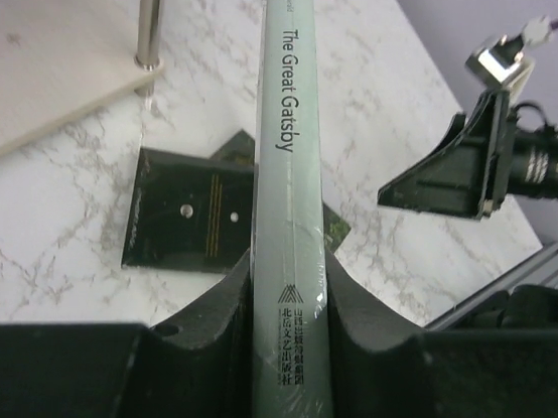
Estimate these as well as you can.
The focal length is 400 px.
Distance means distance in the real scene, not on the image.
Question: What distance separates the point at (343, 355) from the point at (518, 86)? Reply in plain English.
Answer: Straight line: 362 mm.

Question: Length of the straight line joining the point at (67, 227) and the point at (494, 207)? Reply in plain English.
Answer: Somewhere around 444 mm.

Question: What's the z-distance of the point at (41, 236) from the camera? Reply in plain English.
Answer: 448 mm.

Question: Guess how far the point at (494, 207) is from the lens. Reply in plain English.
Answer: Approximately 314 mm.

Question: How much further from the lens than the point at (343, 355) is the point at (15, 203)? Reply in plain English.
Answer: The point at (15, 203) sits 384 mm further back.

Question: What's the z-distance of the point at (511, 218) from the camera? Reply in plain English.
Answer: Somewhere near 727 mm.

